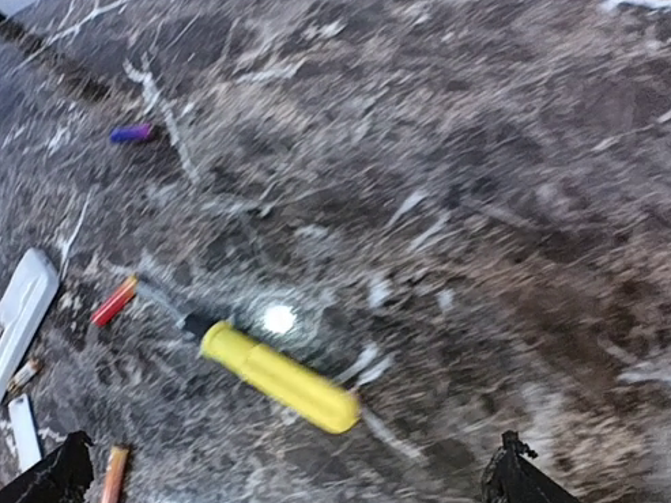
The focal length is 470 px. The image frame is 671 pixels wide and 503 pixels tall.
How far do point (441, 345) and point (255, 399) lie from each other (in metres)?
0.093

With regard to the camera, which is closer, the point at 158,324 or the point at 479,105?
the point at 479,105

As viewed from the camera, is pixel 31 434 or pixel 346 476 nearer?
pixel 346 476

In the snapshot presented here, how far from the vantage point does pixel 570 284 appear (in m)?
0.179

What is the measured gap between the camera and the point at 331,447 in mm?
197

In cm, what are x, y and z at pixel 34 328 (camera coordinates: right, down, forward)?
(-21.8, 5.8, 28.7)

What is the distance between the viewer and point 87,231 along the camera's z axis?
0.299m

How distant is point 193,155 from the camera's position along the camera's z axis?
0.910 feet

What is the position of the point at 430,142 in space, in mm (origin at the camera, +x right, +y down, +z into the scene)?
(47, -53, 221)

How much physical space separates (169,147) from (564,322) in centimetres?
25.2

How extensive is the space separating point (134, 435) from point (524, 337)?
0.213m

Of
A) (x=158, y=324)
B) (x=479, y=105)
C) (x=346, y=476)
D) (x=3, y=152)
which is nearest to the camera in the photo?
(x=346, y=476)

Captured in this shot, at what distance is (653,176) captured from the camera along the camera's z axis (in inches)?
6.89

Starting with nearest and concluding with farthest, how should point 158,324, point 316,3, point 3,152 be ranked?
point 158,324
point 316,3
point 3,152

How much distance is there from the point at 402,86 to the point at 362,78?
2.5 cm

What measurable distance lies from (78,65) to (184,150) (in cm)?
21.4

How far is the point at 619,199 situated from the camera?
17.9 cm

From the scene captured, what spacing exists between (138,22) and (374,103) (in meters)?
0.262

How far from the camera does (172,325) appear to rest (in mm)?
247

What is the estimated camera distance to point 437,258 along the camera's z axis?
0.669ft

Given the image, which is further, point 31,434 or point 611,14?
point 31,434

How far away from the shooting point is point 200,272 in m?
0.250

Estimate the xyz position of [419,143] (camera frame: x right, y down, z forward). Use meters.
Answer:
(0.042, -0.053, 0.222)
